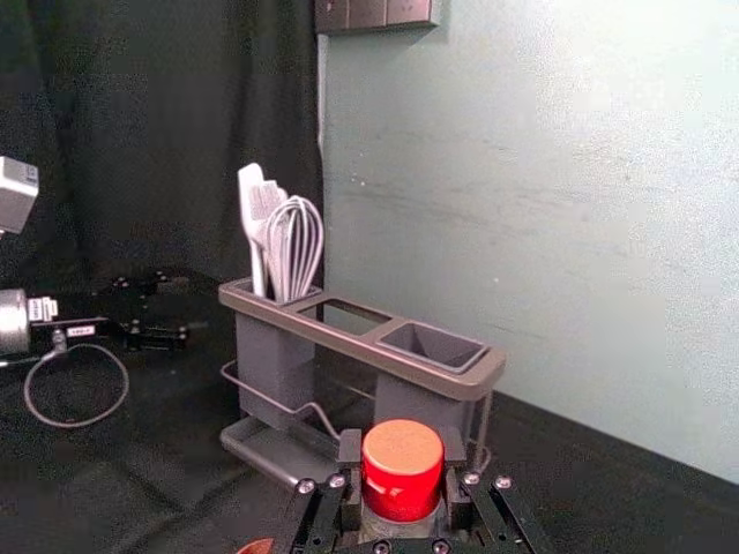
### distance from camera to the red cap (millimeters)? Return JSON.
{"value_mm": 138}

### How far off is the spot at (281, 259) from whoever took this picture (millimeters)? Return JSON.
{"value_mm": 379}

